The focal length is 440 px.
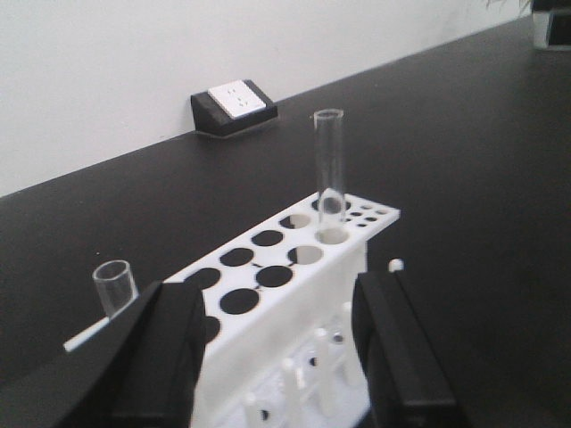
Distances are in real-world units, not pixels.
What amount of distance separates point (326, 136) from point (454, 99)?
714 millimetres

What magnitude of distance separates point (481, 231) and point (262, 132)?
1.518 feet

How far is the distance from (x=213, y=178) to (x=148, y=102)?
24.3cm

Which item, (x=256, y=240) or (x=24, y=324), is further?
(x=24, y=324)

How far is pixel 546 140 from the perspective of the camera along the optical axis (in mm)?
658

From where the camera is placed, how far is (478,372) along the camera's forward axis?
77 millimetres

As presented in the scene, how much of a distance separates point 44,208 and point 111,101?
0.22 metres

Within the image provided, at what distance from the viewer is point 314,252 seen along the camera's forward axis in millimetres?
294

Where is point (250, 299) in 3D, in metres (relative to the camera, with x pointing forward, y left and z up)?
(0.259, 0.016, -0.061)

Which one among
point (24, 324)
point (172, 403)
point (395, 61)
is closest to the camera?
point (172, 403)

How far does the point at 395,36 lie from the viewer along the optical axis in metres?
1.29

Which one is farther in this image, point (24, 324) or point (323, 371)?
point (24, 324)

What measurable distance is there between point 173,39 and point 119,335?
795 millimetres

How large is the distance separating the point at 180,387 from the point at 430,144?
667mm

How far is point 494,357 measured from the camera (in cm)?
32.1

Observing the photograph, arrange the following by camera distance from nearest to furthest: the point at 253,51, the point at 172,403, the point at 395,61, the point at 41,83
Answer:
the point at 172,403 → the point at 41,83 → the point at 253,51 → the point at 395,61

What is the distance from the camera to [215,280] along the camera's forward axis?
0.28 metres

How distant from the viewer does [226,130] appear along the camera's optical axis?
82.8 centimetres

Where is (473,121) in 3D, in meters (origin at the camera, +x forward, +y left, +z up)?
(0.761, -0.335, 0.128)

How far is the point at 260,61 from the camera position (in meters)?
0.96

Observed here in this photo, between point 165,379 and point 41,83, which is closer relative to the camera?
point 165,379

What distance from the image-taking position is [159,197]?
0.62 metres

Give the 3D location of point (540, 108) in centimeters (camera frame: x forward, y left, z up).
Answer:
(79.0, -46.6, 15.6)
